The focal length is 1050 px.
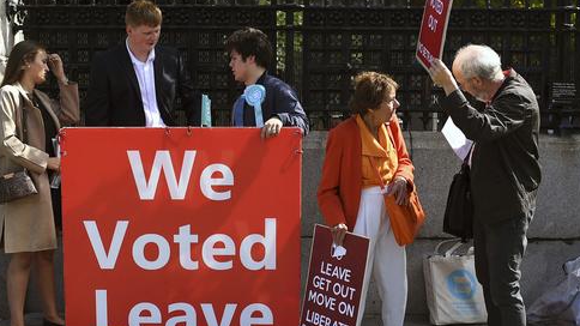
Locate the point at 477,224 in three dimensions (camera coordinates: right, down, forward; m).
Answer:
(1.03, 0.34, 5.80)

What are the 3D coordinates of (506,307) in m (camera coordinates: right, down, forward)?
(1.14, 0.76, 5.55)

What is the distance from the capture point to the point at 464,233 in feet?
19.7

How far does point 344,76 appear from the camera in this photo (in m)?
7.51

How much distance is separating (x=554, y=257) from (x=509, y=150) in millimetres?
2070

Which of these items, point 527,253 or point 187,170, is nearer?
point 187,170

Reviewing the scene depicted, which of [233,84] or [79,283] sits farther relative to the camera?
[233,84]

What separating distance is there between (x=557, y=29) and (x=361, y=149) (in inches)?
95.8

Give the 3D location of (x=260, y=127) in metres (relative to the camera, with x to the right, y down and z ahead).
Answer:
(-0.17, -0.20, 5.94)

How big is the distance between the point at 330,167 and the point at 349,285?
0.67 metres

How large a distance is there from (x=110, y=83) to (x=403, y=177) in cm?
196

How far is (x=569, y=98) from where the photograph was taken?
7.40 m

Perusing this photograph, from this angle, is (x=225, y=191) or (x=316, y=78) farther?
(x=316, y=78)

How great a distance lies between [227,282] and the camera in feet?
19.7

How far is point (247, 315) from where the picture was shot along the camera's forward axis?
604 centimetres

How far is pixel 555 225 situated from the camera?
7.31 m

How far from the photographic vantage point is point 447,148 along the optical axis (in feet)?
23.7

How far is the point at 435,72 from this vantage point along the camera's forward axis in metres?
5.32

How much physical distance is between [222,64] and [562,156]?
97.1 inches

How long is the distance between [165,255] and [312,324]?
3.02ft

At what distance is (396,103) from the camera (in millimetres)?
5908
